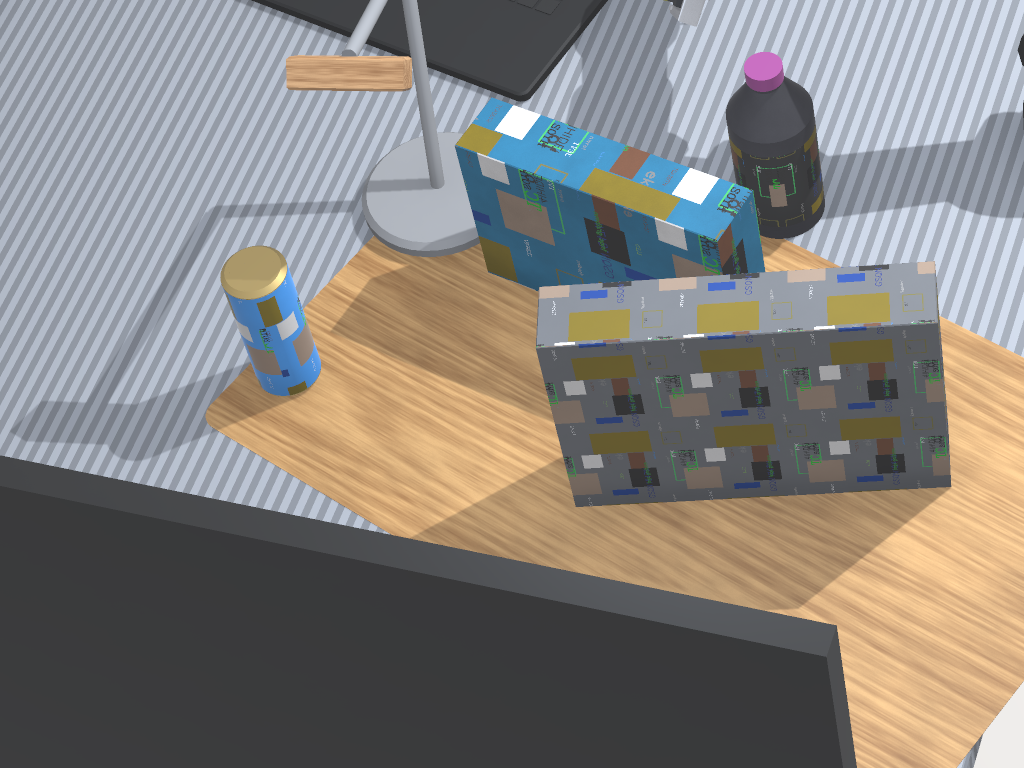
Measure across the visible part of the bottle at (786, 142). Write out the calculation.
True size ≈ 6.8 cm
Edge pixels: (731, 150), (817, 139)
Size in the image = √((817 − 731)² + (150 − 139)²) = 87 px
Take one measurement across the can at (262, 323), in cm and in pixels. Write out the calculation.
True size ≈ 5.1 cm
Edge pixels: (240, 331), (302, 310)
Size in the image = √((302 − 240)² + (331 − 310)²) = 65 px
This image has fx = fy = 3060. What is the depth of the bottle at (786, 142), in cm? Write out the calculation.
Depth = focal length × true size / size in the image = 3060 × 6.8 / 87 = 239.2 cm
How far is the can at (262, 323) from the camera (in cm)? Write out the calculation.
Depth = focal length × true size / size in the image = 3060 × 5.1 / 65 = 240.1 cm
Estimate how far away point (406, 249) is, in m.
2.508
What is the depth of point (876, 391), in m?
2.203
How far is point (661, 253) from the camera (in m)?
2.325
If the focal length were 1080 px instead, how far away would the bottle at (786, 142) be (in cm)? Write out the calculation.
Depth = focal length × true size / size in the image = 1080 × 6.8 / 87 = 84.4 cm
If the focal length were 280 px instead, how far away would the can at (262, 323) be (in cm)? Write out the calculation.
Depth = focal length × true size / size in the image = 280 × 5.1 / 65 = 22.0 cm
